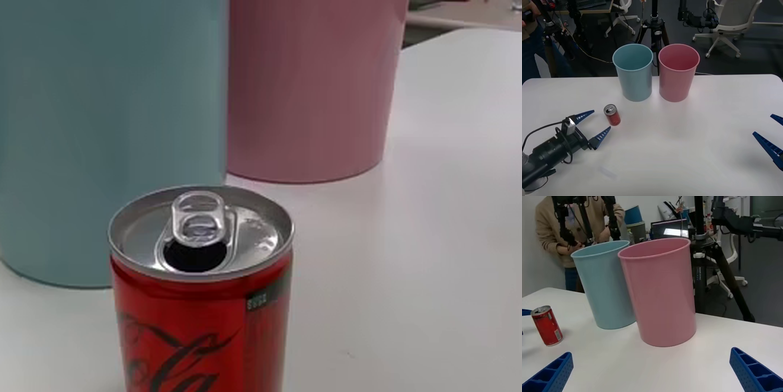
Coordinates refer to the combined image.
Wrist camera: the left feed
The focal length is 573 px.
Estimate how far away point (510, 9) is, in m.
1.504
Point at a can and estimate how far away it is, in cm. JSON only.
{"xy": [201, 353], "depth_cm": 15.3}
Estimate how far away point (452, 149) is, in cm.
47.0
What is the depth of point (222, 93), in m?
0.310
